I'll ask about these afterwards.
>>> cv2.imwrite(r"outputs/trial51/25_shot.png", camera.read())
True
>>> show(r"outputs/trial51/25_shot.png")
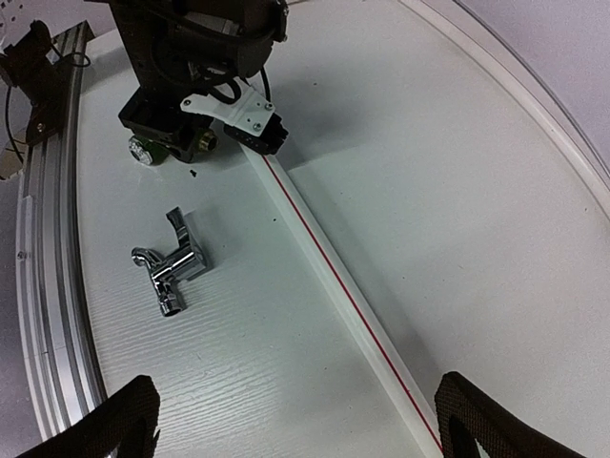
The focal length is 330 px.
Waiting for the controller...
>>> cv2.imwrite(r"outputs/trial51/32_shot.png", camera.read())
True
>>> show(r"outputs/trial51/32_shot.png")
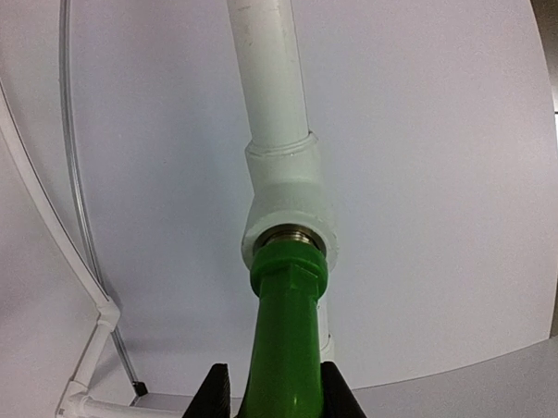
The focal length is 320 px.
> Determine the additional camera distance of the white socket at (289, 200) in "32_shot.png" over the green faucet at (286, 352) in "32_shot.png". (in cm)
4
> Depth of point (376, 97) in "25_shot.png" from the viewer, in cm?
38
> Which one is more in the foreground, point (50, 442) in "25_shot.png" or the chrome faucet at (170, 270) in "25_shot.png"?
point (50, 442) in "25_shot.png"
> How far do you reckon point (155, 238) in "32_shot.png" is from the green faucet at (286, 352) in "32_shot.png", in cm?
50
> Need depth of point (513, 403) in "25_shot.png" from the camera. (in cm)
24
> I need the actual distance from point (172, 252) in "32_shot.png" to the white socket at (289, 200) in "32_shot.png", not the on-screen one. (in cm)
46
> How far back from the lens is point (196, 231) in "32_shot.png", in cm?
51
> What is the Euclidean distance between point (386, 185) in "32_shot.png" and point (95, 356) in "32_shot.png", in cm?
55
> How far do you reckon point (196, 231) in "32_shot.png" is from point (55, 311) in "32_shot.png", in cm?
27
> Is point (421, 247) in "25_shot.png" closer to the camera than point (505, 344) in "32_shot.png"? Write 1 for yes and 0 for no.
1
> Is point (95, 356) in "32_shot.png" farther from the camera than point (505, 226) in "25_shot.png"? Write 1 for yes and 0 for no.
1
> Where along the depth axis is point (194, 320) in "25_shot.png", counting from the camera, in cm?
29
